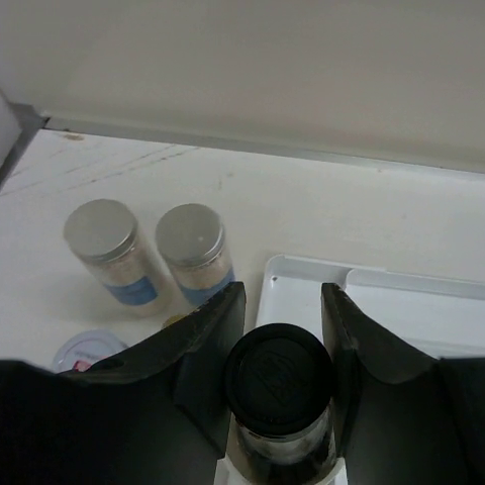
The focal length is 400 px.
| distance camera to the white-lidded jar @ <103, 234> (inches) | 13.0 |
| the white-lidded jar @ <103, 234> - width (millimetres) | 57 |
